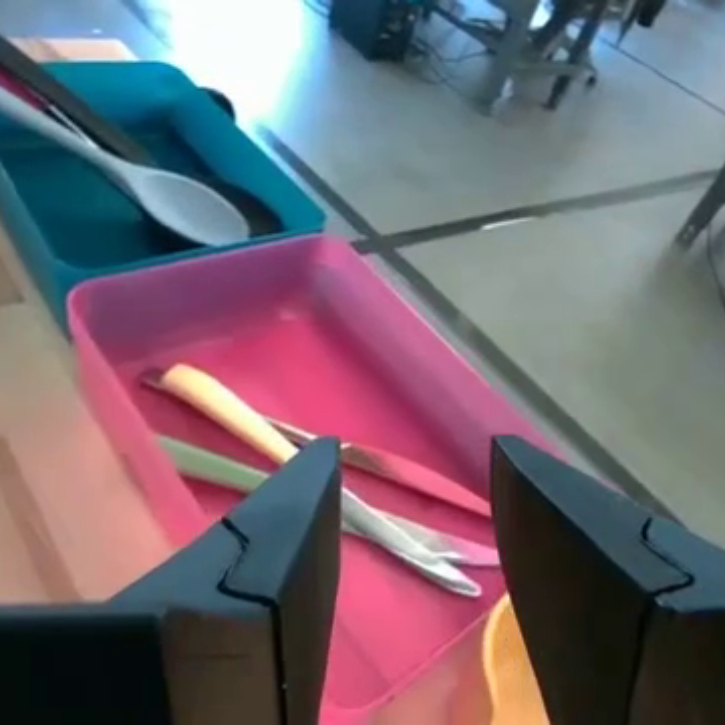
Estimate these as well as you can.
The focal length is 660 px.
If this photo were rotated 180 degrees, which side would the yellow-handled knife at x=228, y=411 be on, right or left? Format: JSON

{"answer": "right"}

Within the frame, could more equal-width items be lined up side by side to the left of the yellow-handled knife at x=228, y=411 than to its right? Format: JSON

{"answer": "no"}

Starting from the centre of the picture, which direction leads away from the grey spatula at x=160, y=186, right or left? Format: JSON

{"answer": "right"}

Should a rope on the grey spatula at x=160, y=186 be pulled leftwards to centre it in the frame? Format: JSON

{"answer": "no"}

